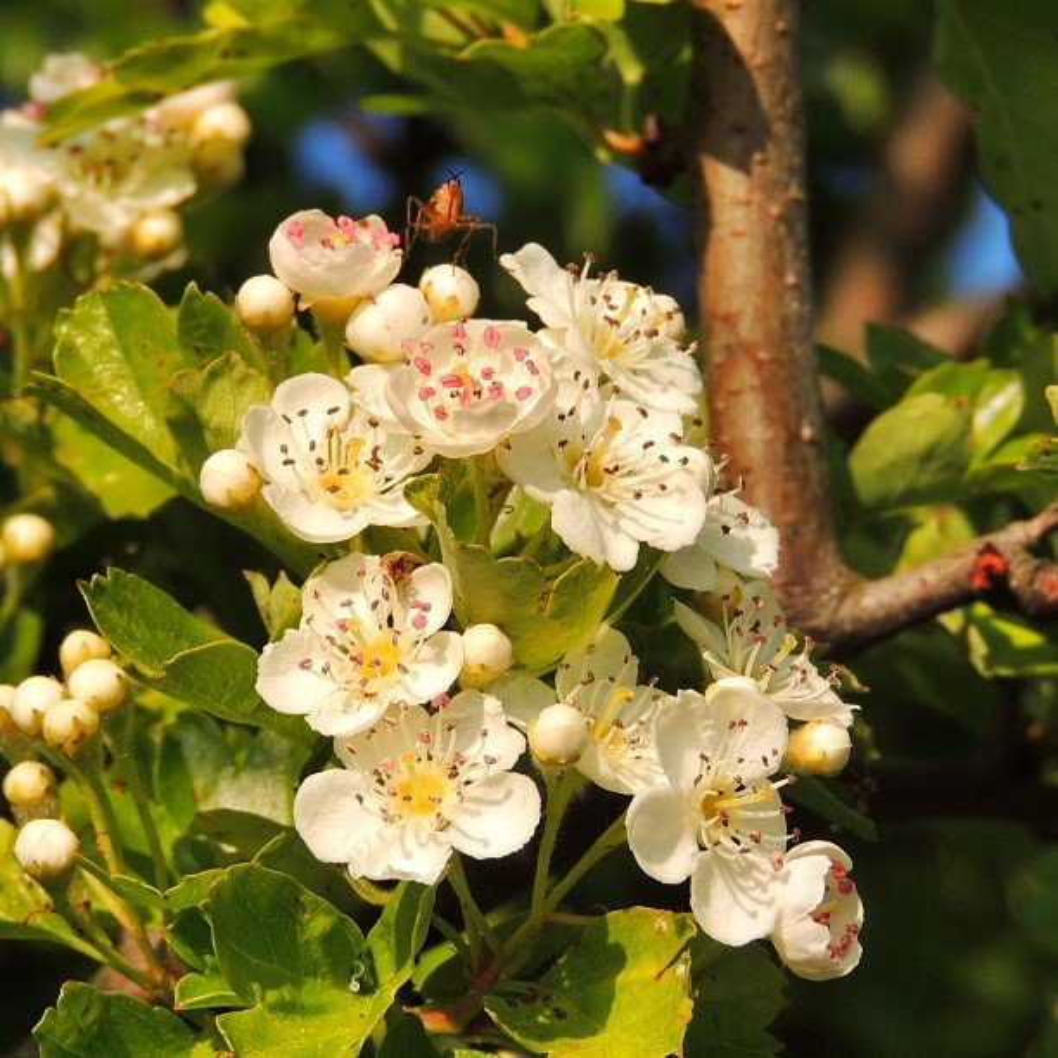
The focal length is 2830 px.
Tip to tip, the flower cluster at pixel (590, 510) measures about 0.061m.
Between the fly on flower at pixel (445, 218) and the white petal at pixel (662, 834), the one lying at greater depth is the fly on flower.
